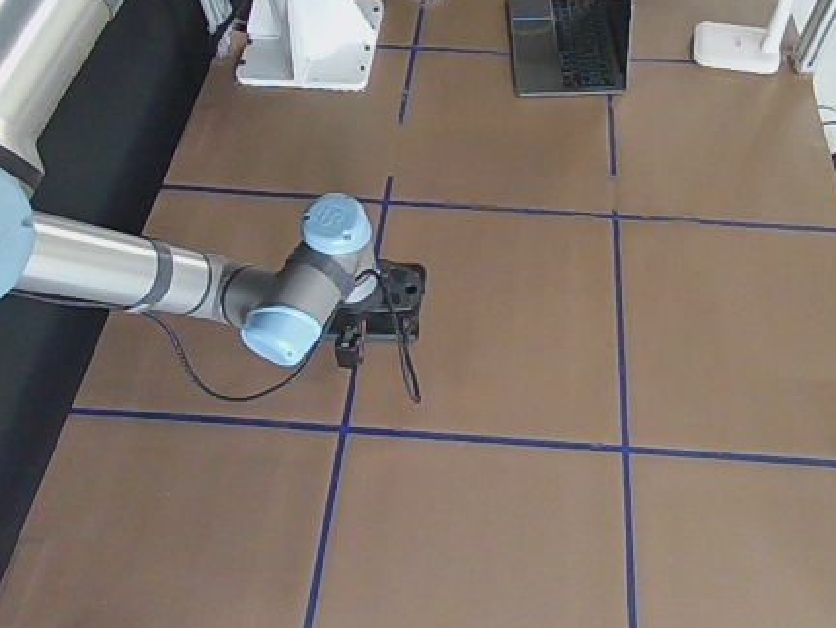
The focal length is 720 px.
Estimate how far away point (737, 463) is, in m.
0.997
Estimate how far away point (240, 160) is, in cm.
131.0
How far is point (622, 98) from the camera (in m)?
1.398
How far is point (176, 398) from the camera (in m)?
1.052
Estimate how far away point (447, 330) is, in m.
1.116
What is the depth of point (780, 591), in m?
0.906
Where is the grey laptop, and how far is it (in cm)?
(581, 41), 149.3 cm
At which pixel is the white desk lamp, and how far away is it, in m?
(716, 47), 1.453 m
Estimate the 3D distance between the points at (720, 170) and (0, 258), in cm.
112.3
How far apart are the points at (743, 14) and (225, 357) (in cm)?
125.1
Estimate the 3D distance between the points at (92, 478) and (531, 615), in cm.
61.6
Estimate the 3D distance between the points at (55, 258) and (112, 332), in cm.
49.7
